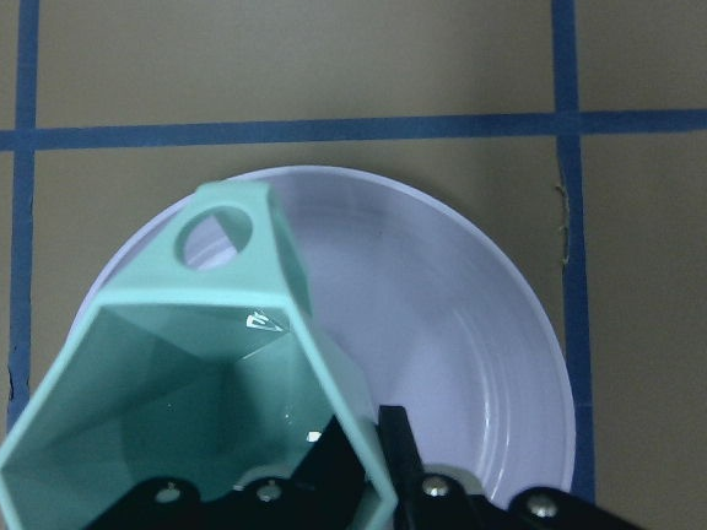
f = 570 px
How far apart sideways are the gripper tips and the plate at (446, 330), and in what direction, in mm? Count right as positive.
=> 40
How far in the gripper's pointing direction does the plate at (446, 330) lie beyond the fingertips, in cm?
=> 7.5
